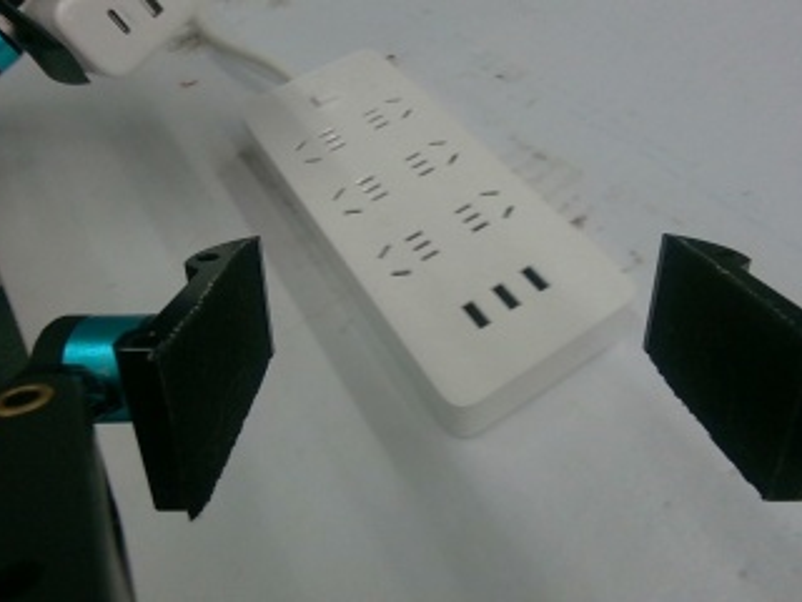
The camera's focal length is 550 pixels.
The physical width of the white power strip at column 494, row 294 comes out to 3.4 inches.
